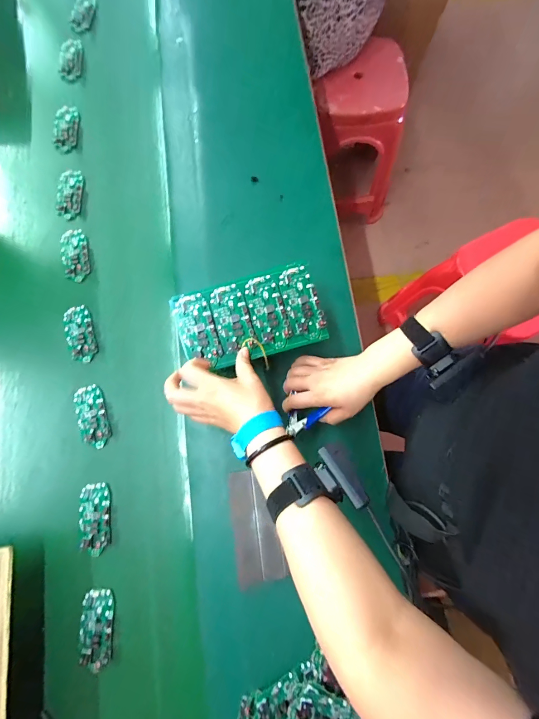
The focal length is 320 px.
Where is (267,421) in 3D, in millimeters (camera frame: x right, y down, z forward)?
(-2, 68, 353)

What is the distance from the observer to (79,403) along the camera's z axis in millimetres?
506

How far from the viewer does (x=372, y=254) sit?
1.391 metres

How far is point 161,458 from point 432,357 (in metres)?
0.400

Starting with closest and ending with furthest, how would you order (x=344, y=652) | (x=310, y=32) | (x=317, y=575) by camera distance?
1. (x=344, y=652)
2. (x=317, y=575)
3. (x=310, y=32)

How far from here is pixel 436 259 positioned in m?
1.479

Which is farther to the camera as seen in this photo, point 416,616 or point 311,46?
point 311,46

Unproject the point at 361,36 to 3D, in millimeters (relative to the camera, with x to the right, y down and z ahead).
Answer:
(235, -820, 822)

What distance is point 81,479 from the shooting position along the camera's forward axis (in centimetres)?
48.8

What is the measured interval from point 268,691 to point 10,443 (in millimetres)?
499

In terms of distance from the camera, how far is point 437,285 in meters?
0.887

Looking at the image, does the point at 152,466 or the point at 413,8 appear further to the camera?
the point at 413,8

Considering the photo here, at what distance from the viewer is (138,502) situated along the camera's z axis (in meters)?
0.478

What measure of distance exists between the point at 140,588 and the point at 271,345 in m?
0.378

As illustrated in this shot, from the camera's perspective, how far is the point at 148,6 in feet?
2.206

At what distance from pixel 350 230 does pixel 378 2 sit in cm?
62.2

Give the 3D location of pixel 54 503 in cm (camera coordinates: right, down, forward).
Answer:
(-31.9, 21.3, 47.9)

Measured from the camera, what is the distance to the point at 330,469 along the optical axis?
328 millimetres

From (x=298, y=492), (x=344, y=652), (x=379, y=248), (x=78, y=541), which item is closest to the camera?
(x=344, y=652)

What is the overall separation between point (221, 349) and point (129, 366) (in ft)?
0.622

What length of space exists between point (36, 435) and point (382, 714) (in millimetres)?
537

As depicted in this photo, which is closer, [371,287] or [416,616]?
[416,616]

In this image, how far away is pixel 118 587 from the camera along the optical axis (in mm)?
455
